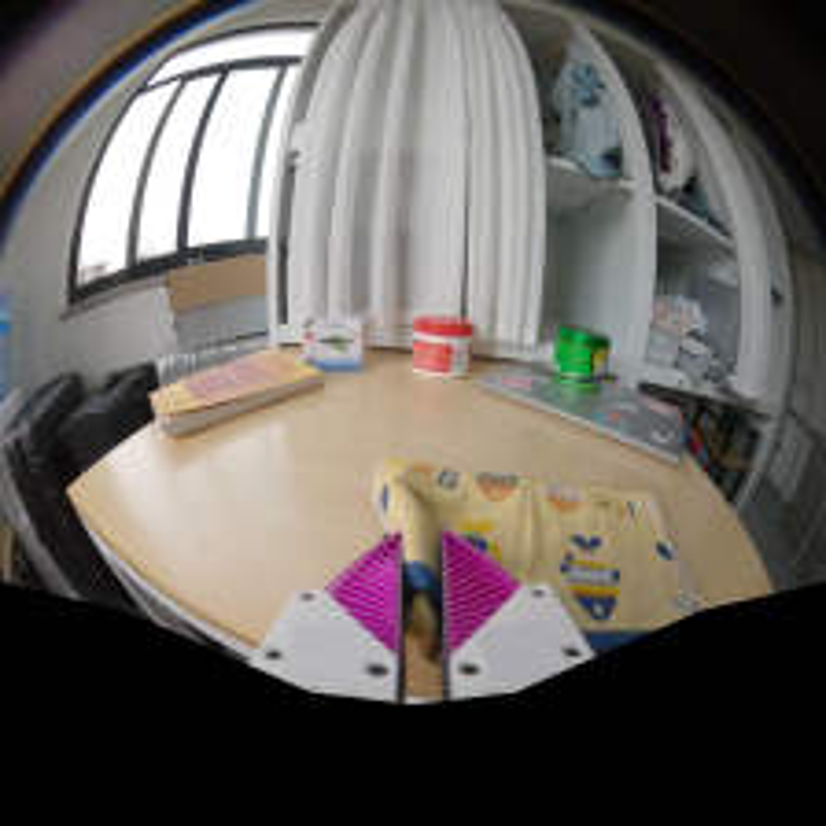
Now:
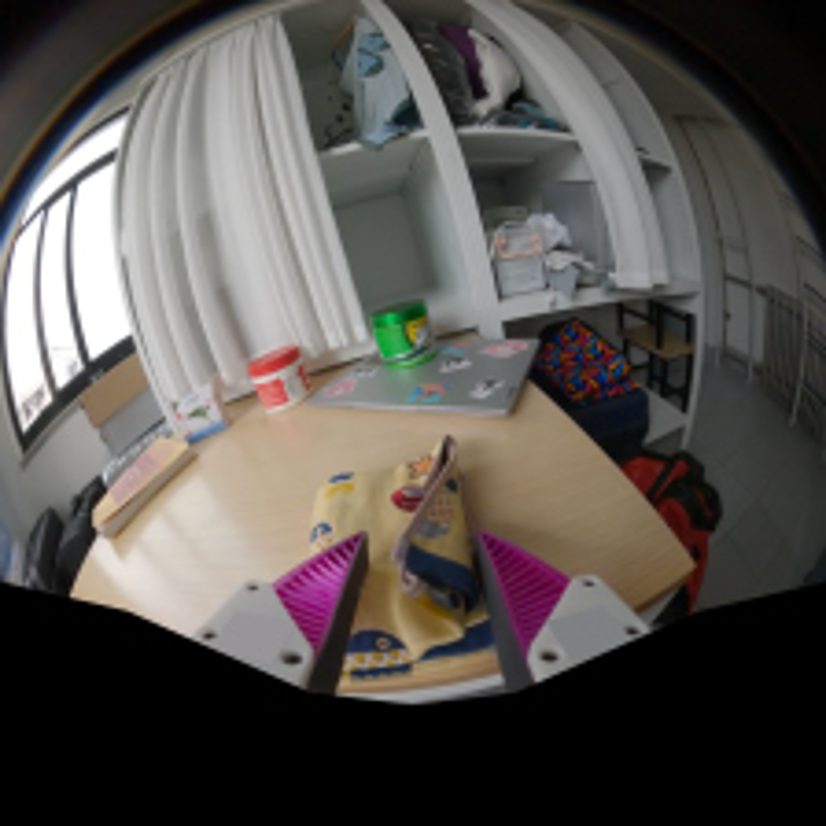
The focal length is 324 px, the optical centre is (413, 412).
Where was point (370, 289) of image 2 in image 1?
hidden
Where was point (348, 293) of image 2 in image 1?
[534, 295]
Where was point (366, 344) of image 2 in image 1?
[532, 350]
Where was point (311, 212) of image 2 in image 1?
[528, 204]
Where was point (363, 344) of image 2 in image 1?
[528, 349]
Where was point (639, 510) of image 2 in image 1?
[754, 557]
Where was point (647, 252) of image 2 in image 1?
[758, 369]
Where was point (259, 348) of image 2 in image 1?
[421, 307]
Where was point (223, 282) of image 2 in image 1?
[406, 225]
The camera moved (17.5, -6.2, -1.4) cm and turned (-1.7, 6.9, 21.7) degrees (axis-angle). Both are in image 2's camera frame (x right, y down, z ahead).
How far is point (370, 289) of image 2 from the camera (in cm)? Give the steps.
Match in image 1: hidden, so can't triangulate
Depth by eye ≈ 118.2 cm
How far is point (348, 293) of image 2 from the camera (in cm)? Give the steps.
Match in image 1: (534, 295)
Lens distortion: too large to triangulate
Depth by eye ≈ 54.4 cm
